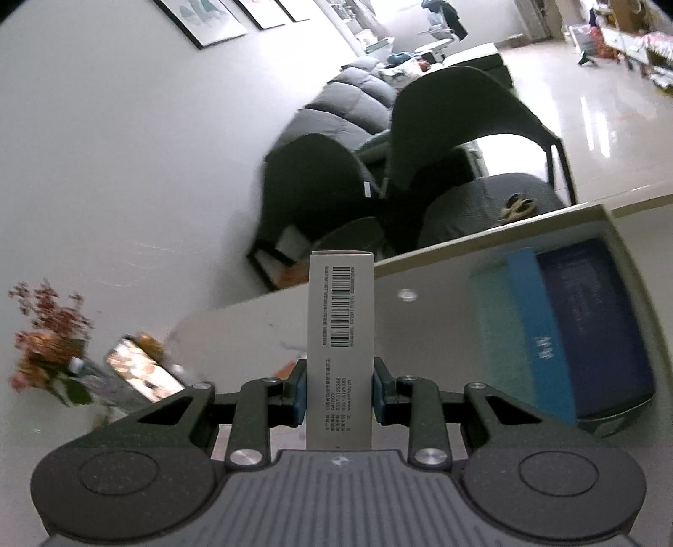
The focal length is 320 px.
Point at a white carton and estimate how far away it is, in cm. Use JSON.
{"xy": [342, 276], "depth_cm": 12.9}
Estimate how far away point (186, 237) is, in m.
0.90
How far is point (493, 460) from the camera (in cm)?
5.2
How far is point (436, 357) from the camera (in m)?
0.26
